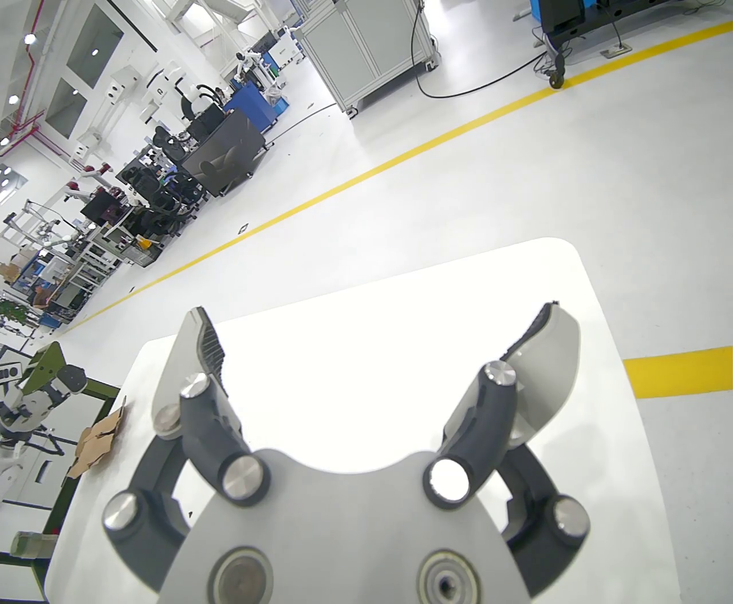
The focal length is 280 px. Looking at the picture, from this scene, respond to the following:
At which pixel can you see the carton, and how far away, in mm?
(97,442), 535 mm

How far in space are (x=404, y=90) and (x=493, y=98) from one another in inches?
45.16

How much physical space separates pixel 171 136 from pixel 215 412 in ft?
9.943

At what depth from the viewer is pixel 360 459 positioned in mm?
273

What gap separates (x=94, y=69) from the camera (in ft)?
11.192

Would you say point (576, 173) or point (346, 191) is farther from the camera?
point (346, 191)

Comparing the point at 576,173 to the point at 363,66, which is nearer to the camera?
the point at 576,173

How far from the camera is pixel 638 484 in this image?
15.7 centimetres

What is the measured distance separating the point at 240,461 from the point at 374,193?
179.5 cm

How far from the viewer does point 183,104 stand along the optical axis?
7.029ft

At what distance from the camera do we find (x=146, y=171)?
2401 mm

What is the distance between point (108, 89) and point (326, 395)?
5.354 meters

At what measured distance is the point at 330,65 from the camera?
2.308m

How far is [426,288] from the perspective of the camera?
13.55 inches

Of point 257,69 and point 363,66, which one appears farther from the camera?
point 257,69

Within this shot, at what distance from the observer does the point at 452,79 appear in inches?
82.38

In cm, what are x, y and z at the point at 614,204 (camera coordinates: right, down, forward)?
(87.0, -27.4, 88.1)

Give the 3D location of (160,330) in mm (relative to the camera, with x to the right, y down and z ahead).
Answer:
(-1519, 347, 1969)
